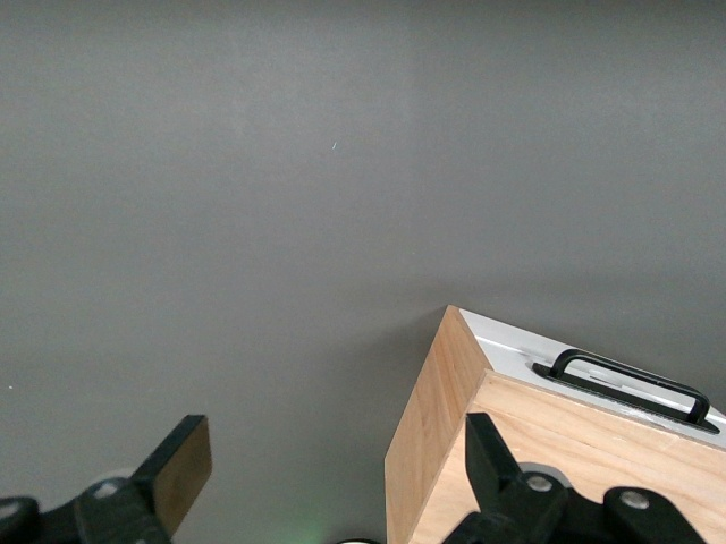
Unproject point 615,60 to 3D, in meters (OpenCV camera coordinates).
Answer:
(0.294, -0.255, 0.514)

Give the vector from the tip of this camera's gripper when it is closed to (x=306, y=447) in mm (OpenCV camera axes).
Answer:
(-78, 192, 488)

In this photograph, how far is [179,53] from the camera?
20.39 inches

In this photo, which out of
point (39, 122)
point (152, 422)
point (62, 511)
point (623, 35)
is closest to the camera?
point (62, 511)

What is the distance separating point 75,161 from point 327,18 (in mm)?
361

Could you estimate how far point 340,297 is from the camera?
0.596m

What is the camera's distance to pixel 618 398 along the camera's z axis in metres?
0.423

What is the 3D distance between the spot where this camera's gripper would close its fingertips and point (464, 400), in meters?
0.264

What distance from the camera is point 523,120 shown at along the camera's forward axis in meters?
0.533

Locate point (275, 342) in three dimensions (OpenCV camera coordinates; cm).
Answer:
(-12.7, 9.2, 61.3)

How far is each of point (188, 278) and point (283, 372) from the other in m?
0.183

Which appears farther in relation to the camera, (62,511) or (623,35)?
(623,35)

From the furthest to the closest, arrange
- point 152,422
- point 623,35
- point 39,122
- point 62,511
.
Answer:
1. point 152,422
2. point 39,122
3. point 623,35
4. point 62,511

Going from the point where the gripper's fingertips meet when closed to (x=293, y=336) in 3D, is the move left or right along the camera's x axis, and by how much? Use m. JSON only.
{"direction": "left", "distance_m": 0.091}

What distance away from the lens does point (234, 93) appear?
529mm

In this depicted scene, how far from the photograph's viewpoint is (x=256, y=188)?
1.833ft

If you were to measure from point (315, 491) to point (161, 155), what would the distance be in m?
0.529

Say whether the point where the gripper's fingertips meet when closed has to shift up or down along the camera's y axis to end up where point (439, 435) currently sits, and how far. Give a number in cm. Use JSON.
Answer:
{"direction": "down", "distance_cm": 9.6}

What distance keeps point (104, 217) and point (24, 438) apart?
376 mm

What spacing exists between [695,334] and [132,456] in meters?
0.838

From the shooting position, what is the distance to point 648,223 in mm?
564

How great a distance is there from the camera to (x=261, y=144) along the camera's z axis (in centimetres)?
54.4

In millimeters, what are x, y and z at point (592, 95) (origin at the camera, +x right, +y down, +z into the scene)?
(272, -218, 524)

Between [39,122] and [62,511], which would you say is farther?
[39,122]

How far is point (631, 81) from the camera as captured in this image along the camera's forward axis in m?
0.519

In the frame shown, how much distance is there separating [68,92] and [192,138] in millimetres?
157

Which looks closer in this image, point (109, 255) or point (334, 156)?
point (334, 156)
